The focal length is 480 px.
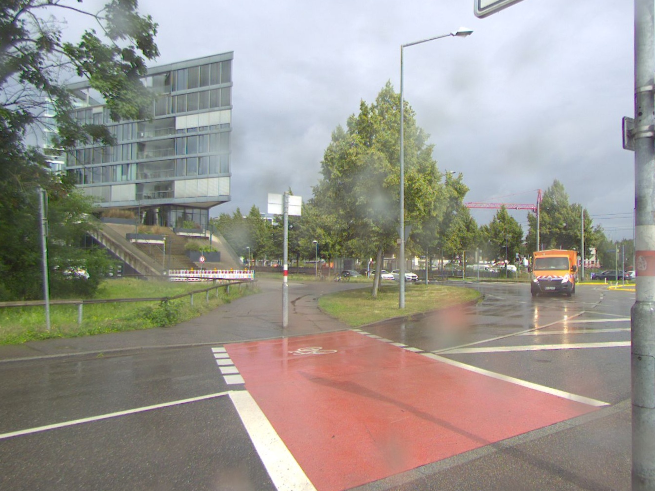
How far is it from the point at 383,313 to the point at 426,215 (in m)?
16.1

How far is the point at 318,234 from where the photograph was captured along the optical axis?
6463 cm

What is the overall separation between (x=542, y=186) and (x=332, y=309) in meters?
69.9

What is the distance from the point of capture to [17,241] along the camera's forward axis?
22.2 meters

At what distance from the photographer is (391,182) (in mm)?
22880

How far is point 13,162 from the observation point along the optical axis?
15.7 metres

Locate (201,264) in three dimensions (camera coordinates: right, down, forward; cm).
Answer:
(-1328, 191, 5107)

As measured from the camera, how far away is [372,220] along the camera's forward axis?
2306 centimetres

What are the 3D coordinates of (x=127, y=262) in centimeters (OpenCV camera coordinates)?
(-2065, 172, 5026)

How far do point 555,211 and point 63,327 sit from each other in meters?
75.1

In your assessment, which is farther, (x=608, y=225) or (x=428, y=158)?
(x=428, y=158)

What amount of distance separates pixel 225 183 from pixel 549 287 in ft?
155

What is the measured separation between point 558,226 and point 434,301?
6286cm

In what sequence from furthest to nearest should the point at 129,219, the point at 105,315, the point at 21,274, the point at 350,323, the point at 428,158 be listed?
the point at 129,219
the point at 428,158
the point at 21,274
the point at 350,323
the point at 105,315

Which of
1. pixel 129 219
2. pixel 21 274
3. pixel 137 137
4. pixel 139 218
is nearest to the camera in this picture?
pixel 21 274

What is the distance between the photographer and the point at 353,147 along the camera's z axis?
2289 cm

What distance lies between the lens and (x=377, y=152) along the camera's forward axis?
2144 cm

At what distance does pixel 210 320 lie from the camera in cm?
1249

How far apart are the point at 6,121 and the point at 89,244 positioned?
11.8m

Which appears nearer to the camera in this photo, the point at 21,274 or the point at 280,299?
the point at 280,299

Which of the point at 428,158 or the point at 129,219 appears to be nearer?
the point at 428,158

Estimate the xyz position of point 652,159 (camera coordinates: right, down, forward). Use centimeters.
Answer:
(198, -50, 294)

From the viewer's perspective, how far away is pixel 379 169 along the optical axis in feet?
75.2
